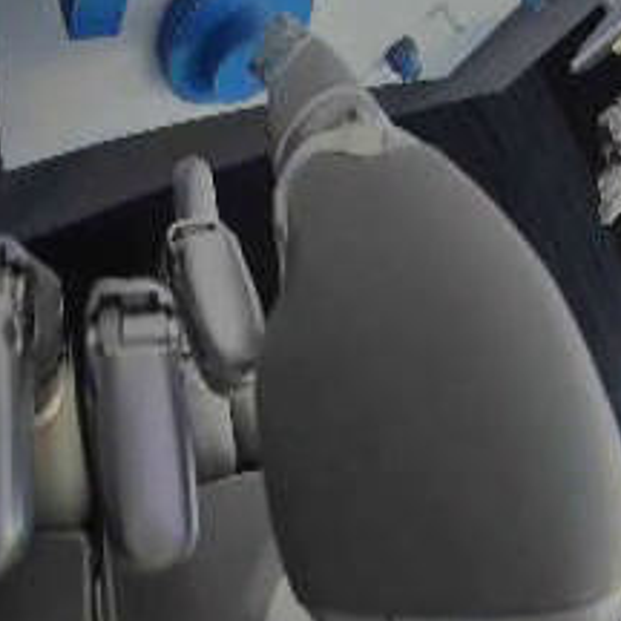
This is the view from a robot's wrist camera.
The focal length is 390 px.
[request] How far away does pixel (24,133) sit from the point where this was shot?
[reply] Around 10.9 centimeters.
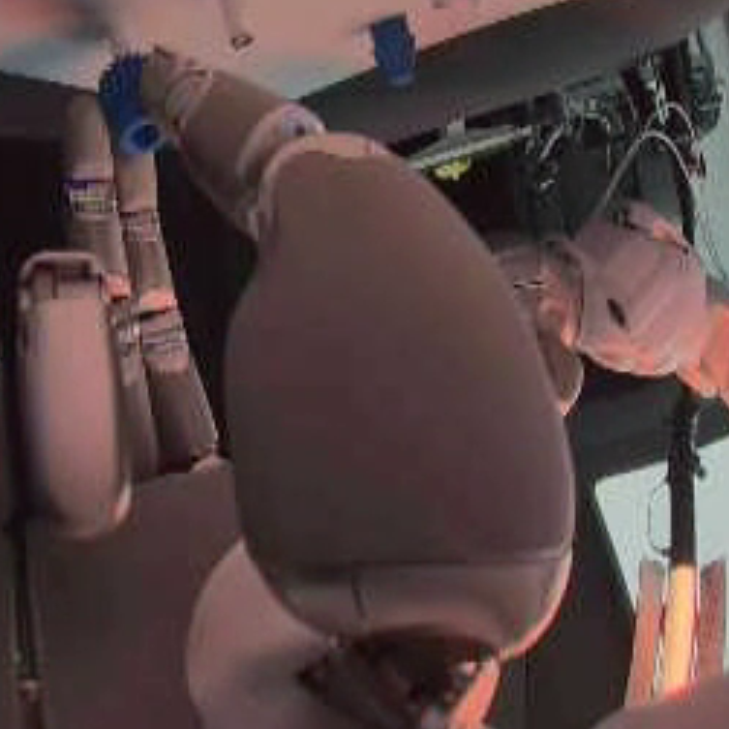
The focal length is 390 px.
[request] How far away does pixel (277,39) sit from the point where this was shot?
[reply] Around 14.1 centimeters.
